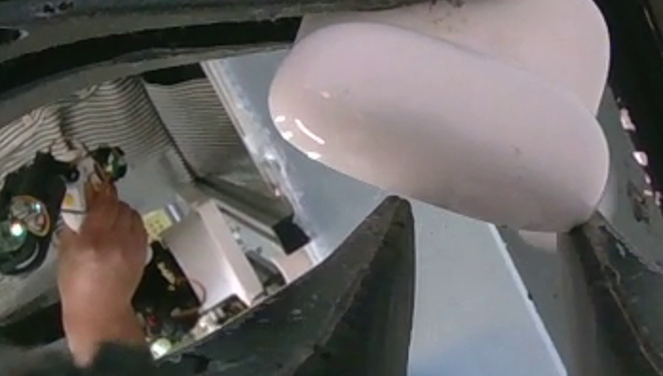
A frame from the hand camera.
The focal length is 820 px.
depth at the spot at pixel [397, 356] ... 15.1 cm
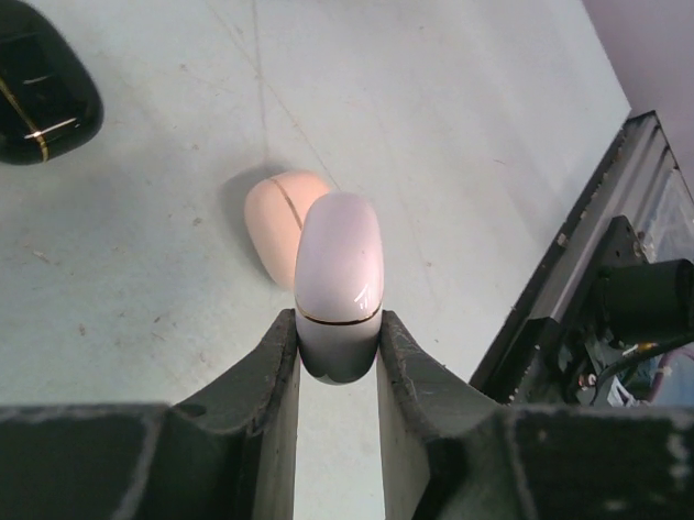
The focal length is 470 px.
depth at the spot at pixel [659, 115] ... 56.6 cm
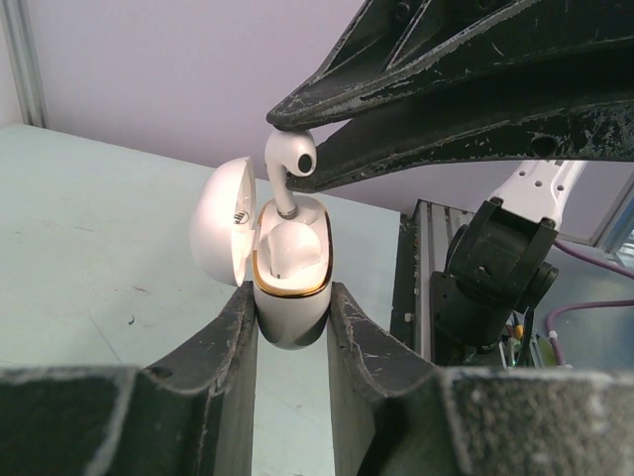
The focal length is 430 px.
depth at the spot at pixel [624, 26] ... 10.9 cm
